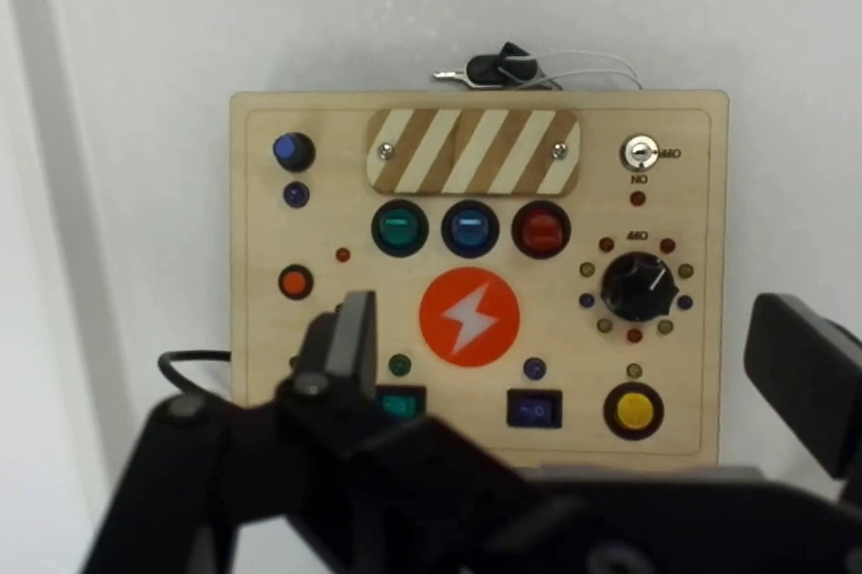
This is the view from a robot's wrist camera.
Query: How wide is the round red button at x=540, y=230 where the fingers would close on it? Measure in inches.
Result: 0.9 inches
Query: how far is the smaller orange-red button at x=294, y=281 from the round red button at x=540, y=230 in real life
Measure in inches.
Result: It's about 3.9 inches.
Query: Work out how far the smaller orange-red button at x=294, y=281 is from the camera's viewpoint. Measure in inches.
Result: 10.8 inches from the camera.
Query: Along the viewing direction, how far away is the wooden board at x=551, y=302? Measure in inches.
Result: Roughly 10.6 inches from the viewpoint.
